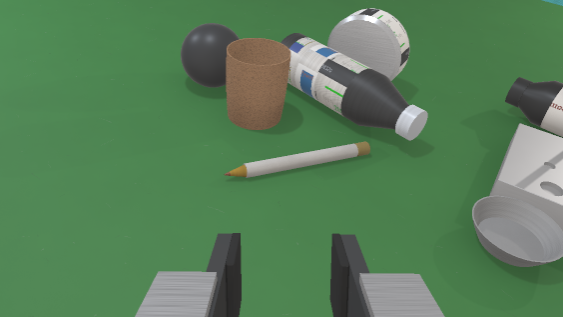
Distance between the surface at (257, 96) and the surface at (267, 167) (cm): 7.1
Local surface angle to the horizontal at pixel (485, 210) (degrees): 60
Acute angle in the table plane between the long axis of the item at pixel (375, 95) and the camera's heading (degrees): 46
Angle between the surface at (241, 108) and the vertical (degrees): 4
